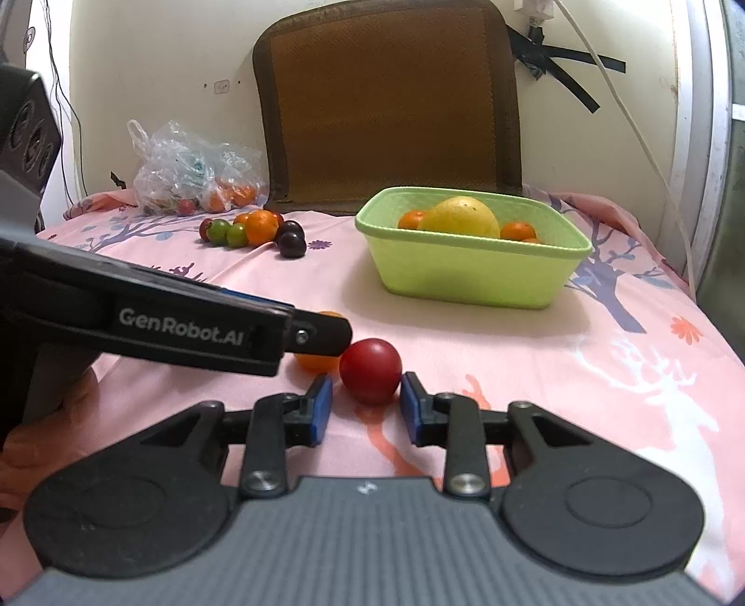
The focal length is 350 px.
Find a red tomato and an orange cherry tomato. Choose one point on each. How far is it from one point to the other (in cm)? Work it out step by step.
Red tomato: pixel (371, 367), depth ~ 13.5 cm
Orange cherry tomato: pixel (518, 230), depth ~ 30.9 cm
Difference in the image plane ~ 17.4 cm
Depth difference = 30.9 - 13.5 = 17.4 cm
Total distance = sqrt(difference in the image plane**2 + depth difference**2) = sqrt(17.4**2 + 17.4**2) = 24.6 cm
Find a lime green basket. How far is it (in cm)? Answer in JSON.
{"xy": [456, 268], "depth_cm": 22.4}
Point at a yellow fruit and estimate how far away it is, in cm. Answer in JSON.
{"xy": [464, 215], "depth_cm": 23.4}
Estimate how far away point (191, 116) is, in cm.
54.2
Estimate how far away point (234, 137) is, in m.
0.545
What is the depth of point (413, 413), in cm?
10.7
